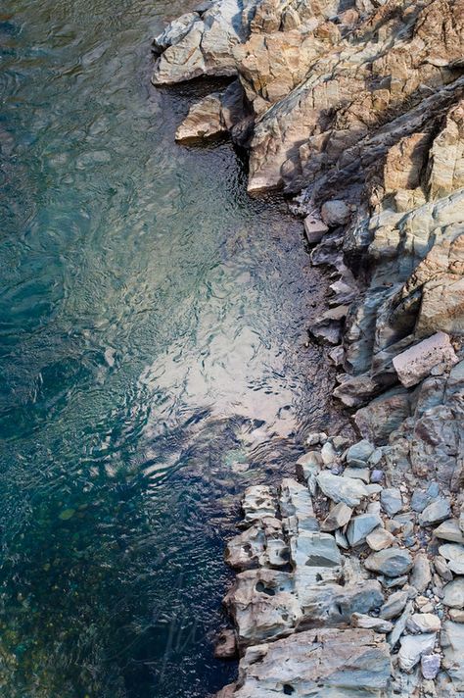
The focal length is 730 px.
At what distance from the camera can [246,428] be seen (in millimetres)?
15055

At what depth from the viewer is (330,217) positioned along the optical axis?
1928 centimetres

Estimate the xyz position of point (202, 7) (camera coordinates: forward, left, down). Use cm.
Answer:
(2781, 114, -1300)

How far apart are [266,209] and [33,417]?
29.7 feet

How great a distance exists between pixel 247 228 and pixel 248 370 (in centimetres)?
527

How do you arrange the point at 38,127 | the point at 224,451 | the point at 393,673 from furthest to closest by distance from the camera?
the point at 38,127, the point at 224,451, the point at 393,673

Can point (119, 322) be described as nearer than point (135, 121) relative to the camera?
Yes

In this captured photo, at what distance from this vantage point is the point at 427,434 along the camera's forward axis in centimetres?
1260

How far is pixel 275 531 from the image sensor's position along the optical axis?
12.8 meters

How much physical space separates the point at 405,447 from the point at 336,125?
10.6 m

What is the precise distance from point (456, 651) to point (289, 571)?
3038 millimetres

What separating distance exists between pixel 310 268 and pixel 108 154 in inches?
320

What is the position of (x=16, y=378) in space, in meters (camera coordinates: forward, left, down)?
(16.14, 4.78, 0.66)

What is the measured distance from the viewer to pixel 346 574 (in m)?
11.6

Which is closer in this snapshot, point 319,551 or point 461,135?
point 319,551

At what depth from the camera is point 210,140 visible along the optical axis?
76.5 ft

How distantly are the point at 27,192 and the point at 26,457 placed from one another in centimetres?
958

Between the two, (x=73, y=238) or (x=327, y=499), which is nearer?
(x=327, y=499)

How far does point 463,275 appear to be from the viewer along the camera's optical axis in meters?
13.7

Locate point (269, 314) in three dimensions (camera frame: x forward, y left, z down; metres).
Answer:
(17.58, -0.91, -0.84)

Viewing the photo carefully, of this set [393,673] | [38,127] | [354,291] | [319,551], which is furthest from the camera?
[38,127]

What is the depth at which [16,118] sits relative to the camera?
24203mm

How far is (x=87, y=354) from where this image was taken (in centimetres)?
1670
